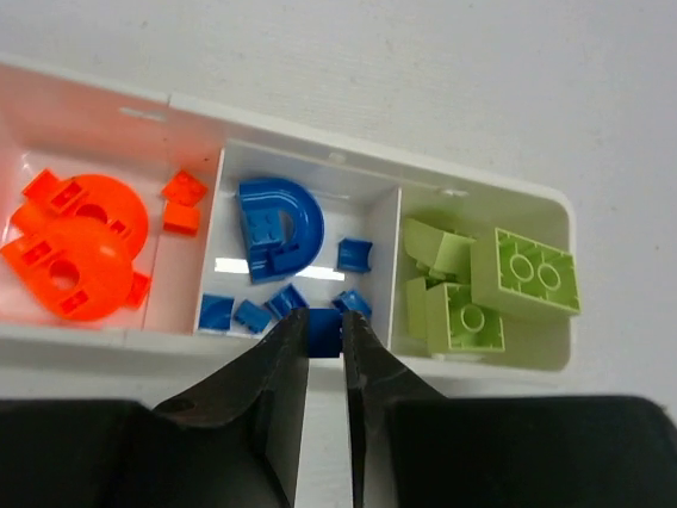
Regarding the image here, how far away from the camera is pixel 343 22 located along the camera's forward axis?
0.291 metres

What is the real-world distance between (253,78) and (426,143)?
11.0cm

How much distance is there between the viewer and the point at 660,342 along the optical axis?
32.3 cm

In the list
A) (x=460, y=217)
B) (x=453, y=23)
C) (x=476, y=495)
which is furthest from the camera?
(x=453, y=23)

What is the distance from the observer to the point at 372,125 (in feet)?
0.929

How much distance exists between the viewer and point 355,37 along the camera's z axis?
291mm

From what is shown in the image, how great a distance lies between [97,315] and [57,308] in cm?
1.6

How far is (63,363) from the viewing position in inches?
8.23

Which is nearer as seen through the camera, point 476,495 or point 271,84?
point 476,495

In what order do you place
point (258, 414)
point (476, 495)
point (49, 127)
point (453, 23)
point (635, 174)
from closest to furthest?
point (476, 495) → point (258, 414) → point (49, 127) → point (453, 23) → point (635, 174)

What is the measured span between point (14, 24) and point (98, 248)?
12.6 centimetres

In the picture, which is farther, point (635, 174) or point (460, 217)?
point (635, 174)

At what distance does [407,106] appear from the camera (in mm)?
294

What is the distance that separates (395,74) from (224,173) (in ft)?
0.439

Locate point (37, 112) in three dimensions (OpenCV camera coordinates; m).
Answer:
(-0.124, -0.058, 0.196)

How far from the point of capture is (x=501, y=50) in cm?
32.8

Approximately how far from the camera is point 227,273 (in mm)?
233

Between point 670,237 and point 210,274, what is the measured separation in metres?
0.337

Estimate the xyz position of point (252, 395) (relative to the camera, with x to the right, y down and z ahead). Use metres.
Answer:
(-0.015, 0.024, 0.080)

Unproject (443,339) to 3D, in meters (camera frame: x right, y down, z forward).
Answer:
(0.049, 0.039, 0.213)

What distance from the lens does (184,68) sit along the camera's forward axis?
0.831 feet

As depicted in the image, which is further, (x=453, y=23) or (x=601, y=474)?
(x=453, y=23)

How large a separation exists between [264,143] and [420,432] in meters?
0.186
